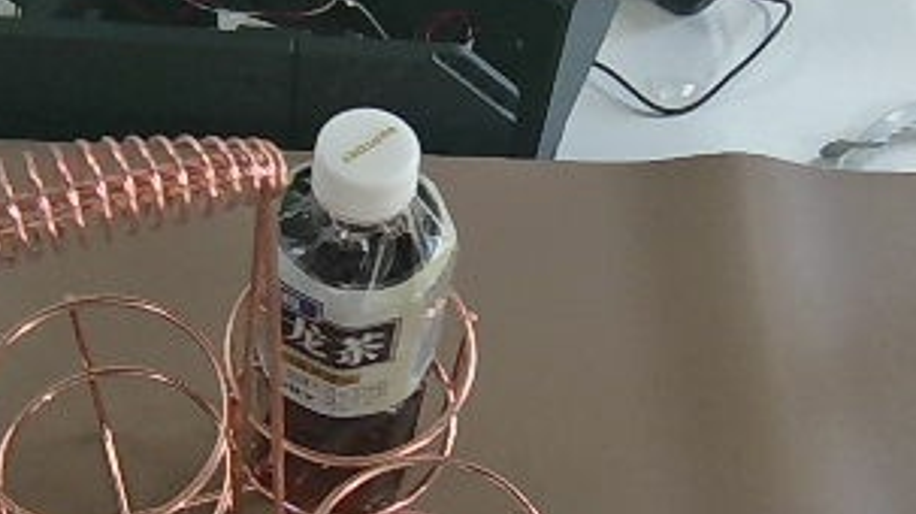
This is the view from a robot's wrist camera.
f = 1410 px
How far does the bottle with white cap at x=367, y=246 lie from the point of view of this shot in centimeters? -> 41.6 centimetres
